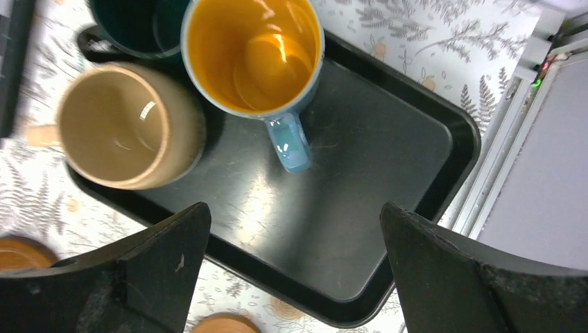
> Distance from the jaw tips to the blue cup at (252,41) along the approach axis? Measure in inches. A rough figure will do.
7 in.
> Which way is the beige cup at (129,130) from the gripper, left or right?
Left.
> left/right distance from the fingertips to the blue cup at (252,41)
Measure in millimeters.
41 mm to the left.
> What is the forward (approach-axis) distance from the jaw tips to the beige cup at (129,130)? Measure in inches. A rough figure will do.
5 in.
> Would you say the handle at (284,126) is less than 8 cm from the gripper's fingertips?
Yes.
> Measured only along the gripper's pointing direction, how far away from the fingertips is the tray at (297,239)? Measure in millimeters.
62 mm.
